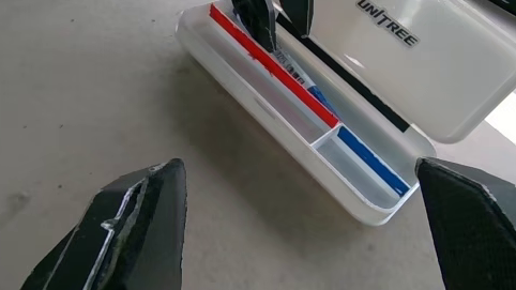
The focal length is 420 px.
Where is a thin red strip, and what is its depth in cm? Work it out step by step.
Pixel: (252, 47)
Opposite edges: (209, 8), (335, 124)
Size in pixels = √((335 − 209)² + (124 − 8)²) = 171 px
Physical size ≈ 12.2 cm
Depth = focal length × physical size / size in pixels = 420 × 12.2 / 171 = 30.0 cm
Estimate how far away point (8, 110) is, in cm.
24.4
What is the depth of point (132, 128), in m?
0.256
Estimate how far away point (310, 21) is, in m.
0.303
